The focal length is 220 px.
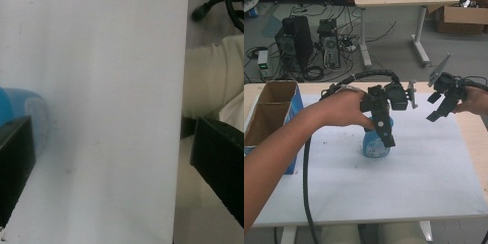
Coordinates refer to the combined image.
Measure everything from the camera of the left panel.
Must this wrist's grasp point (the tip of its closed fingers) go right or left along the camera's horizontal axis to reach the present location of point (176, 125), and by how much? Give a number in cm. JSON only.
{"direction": "right", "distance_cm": 8.5}

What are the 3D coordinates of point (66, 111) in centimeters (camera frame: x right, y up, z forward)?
(-8.0, 1.5, 31.1)

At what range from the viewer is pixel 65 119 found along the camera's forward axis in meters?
0.311

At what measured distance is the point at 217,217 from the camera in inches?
41.42

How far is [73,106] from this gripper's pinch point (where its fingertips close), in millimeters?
210

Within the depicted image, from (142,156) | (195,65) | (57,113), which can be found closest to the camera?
(57,113)

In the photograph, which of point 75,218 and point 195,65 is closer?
point 75,218

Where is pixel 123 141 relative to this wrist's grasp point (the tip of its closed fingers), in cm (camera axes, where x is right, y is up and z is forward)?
(0.7, -2.1, 21.4)

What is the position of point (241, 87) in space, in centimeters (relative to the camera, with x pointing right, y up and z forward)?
(23.6, 6.8, 47.6)

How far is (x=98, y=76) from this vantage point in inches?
12.41

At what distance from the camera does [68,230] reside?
32.2 cm

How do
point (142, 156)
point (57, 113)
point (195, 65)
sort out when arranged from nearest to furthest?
1. point (57, 113)
2. point (142, 156)
3. point (195, 65)

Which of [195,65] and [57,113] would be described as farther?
[195,65]

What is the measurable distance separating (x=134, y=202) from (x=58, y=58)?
24.0 centimetres

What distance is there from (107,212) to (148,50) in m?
0.245

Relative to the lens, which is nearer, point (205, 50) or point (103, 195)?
point (103, 195)

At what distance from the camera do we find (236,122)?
453mm

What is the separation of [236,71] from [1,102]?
460 millimetres

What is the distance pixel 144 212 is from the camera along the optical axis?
0.339 metres

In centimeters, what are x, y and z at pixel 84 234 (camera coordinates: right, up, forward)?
(-5.6, -16.9, 32.6)

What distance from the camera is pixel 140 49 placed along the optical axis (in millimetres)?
323

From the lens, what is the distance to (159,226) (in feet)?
1.132

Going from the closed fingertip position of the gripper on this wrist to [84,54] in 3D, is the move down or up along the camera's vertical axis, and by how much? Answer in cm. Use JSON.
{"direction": "up", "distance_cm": 10.4}

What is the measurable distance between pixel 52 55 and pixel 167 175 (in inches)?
9.58

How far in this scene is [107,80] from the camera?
0.318 m

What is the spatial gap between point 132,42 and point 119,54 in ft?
0.084

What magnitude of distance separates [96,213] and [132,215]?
5.5cm
